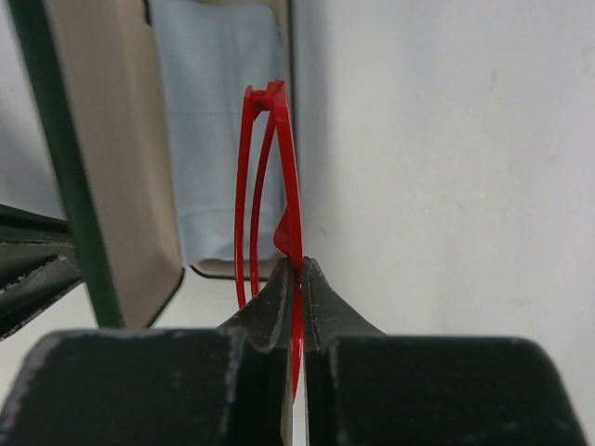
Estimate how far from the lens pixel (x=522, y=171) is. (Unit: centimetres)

18.9 centimetres

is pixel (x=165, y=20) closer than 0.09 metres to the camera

No

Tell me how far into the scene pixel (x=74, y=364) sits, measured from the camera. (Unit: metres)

0.033 metres

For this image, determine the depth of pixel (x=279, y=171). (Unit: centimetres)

20.6 centimetres

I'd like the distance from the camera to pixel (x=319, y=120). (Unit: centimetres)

19.5 centimetres

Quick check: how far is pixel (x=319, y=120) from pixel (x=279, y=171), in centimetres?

3.6 centimetres

